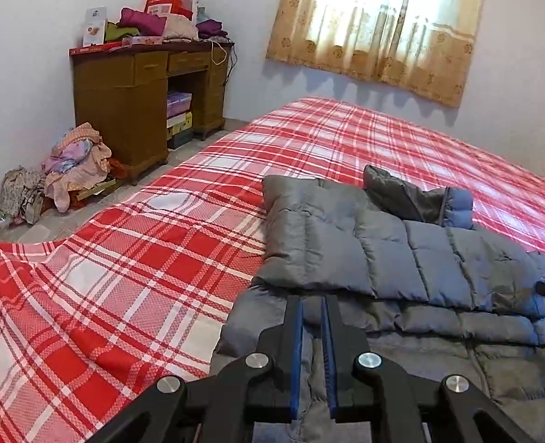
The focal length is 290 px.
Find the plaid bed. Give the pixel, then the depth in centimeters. <129, 300>, 23.4 cm
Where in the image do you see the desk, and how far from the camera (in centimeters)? <129, 94>, 120.8 cm
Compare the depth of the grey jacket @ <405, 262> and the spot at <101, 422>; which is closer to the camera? the spot at <101, 422>
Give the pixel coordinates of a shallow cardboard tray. can't see any shallow cardboard tray
